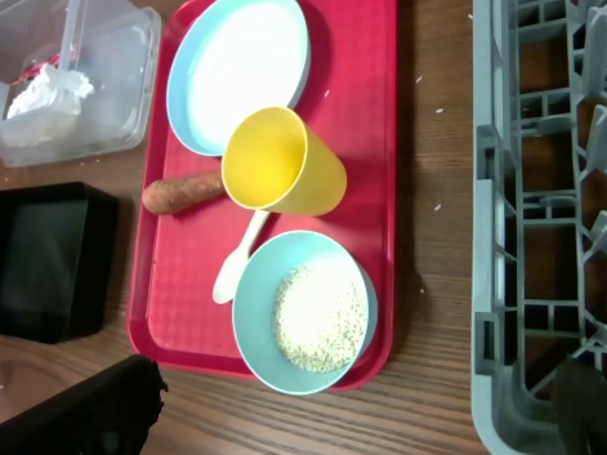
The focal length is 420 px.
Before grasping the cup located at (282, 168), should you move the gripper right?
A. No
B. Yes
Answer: A
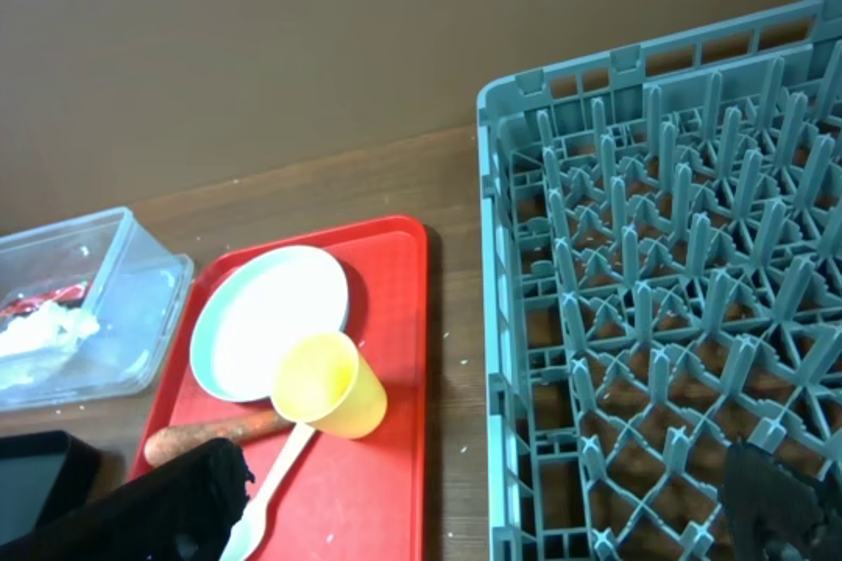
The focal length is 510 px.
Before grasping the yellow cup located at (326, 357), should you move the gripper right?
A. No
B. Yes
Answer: A
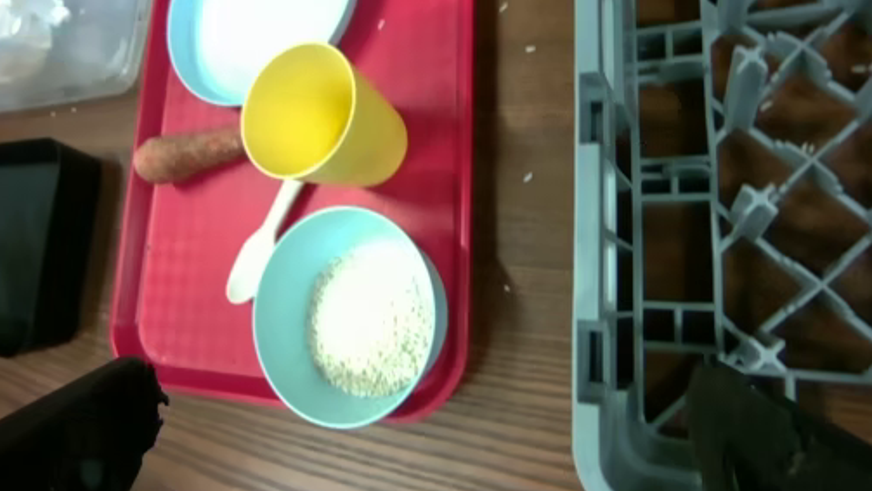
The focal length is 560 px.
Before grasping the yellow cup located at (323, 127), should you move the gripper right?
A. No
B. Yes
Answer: A
